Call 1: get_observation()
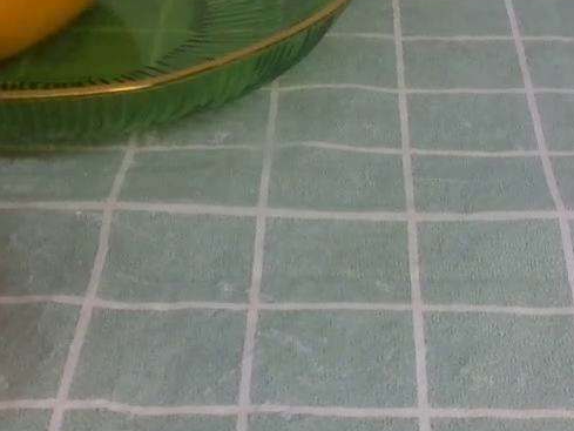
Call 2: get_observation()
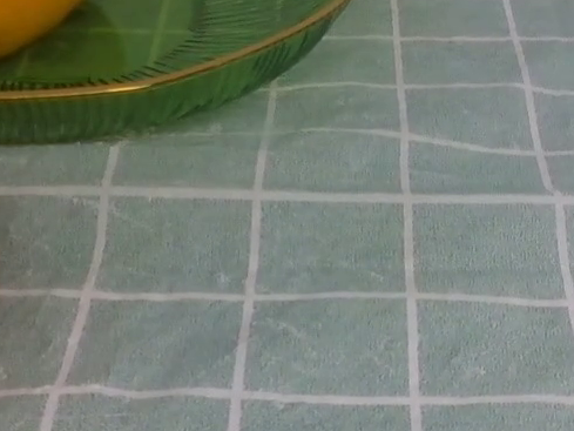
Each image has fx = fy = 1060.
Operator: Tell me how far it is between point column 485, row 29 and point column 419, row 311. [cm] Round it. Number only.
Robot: 18
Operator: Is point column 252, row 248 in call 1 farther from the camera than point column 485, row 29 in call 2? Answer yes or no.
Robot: no
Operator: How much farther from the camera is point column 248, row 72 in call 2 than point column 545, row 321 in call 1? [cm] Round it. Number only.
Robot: 7
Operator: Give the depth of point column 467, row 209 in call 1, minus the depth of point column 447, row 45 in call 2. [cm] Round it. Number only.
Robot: -9
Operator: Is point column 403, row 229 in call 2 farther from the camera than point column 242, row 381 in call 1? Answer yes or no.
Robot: yes
